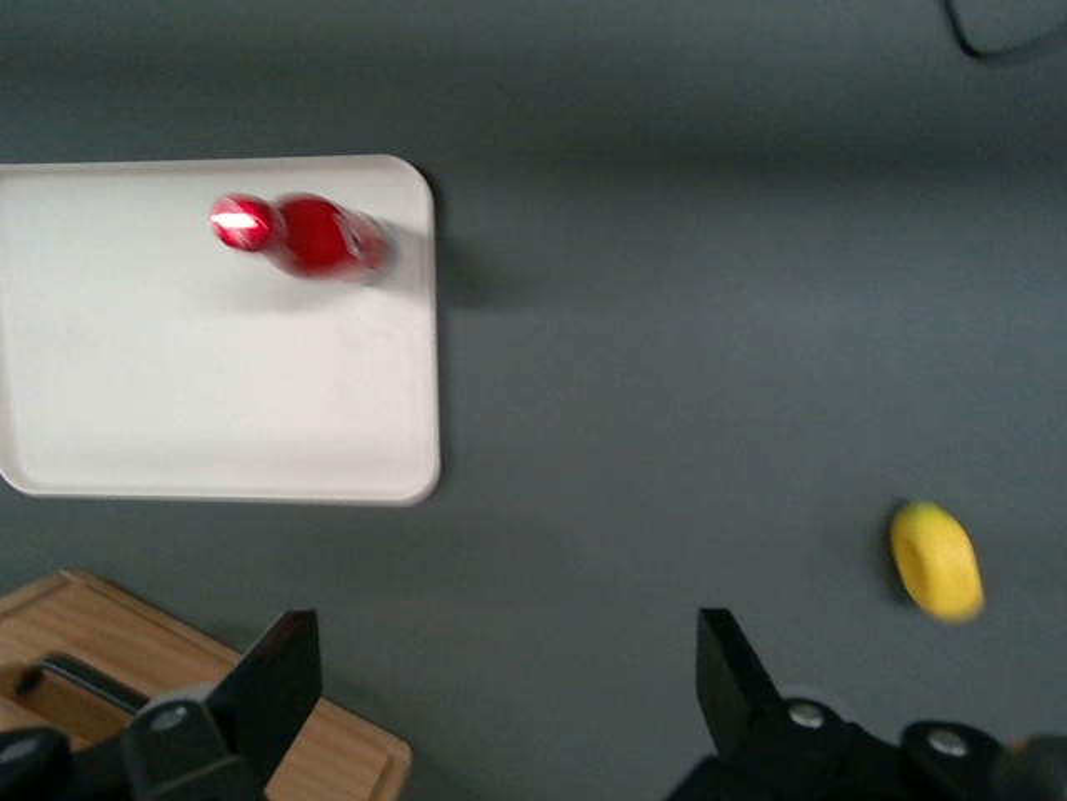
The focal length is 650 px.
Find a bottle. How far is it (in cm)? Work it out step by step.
Location: (309, 237)
Endpoints: (286, 272), (312, 196)
Size in the image = √((312 − 286)² + (272 − 196)²) = 80 px
True size ≈ 4.8 cm
Depth = focal length × true size ÷ size in the image = 650 × 4.8 ÷ 80 = 39.0 cm
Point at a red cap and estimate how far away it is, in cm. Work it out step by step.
Location: (245, 221)
Endpoints: (222, 198), (268, 244)
Size in the image = √((268 − 222)² + (244 − 198)²) = 65 px
True size ≈ 3.6 cm
Depth = focal length × true size ÷ size in the image = 650 × 3.6 ÷ 65 = 36.0 cm
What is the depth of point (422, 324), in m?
0.501
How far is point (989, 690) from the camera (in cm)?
52.6
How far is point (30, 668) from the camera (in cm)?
43.2
